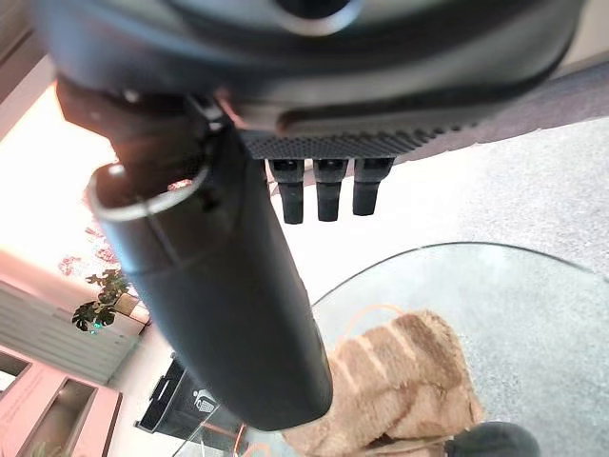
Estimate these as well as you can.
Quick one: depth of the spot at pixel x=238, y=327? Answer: 2.6 inches
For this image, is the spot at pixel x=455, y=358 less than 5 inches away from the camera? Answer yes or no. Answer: no
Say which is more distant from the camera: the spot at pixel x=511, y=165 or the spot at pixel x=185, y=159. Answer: the spot at pixel x=511, y=165
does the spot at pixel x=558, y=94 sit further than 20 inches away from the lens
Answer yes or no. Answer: yes
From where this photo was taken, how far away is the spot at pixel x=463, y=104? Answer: 2.3 inches
